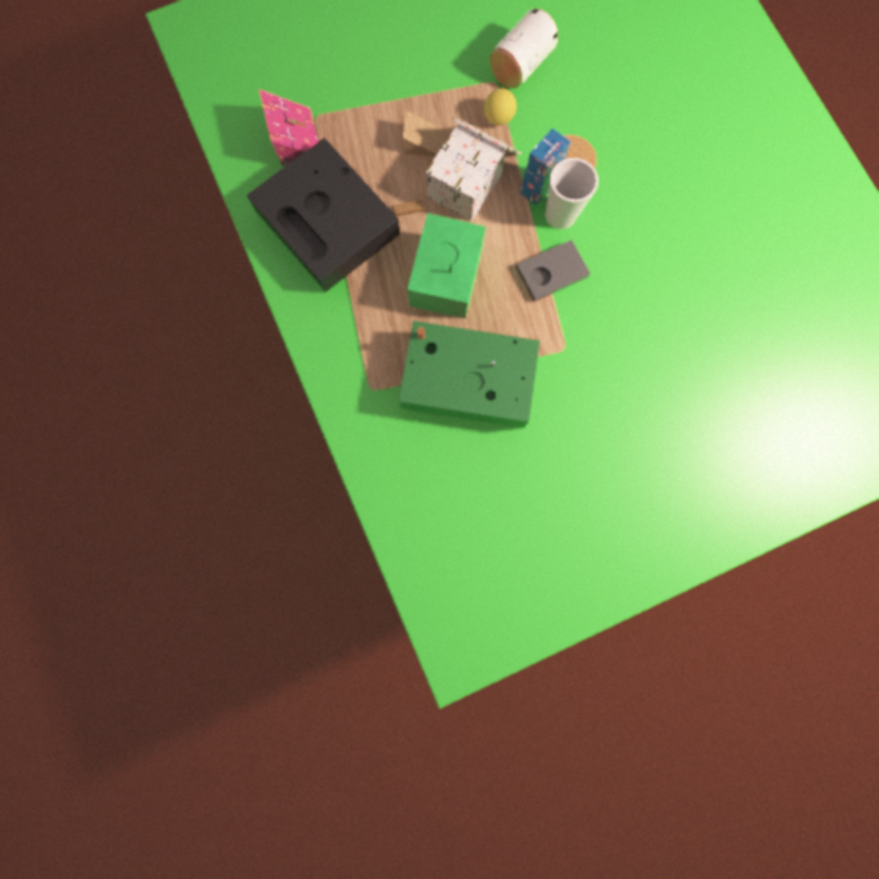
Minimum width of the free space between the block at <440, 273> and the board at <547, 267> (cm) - 6.4 centimetres
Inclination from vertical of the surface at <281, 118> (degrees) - 48°
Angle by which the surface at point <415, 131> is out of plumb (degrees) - 60°
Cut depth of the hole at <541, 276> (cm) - 1.2 centimetres
